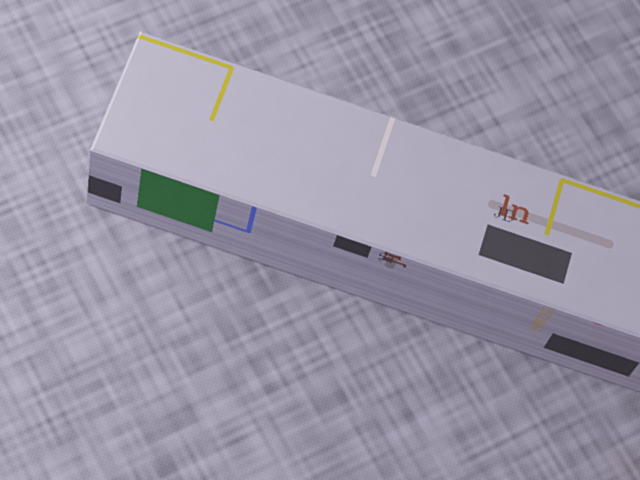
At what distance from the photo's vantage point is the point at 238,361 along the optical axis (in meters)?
0.596

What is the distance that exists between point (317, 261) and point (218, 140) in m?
0.049

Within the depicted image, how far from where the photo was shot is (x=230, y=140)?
23.09 inches

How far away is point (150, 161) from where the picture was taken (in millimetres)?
580

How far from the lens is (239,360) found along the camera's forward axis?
0.596 metres

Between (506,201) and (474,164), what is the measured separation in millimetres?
15

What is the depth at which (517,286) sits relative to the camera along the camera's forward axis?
1.899ft

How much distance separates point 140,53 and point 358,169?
7.7 cm

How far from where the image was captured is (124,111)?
58.6 cm

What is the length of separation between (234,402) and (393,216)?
0.075 metres

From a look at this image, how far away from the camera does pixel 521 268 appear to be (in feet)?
1.908

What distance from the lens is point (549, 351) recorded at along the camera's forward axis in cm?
60.4

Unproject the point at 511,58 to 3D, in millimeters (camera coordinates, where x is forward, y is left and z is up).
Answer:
(658, -65, 62)

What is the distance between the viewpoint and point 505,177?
59.4 cm

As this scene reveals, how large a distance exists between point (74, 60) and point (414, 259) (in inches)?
5.46

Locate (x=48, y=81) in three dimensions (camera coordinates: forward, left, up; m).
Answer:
(0.629, 0.089, 0.052)

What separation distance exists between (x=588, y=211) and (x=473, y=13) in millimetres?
103

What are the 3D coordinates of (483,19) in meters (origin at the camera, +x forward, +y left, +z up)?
(0.663, -0.056, 0.076)
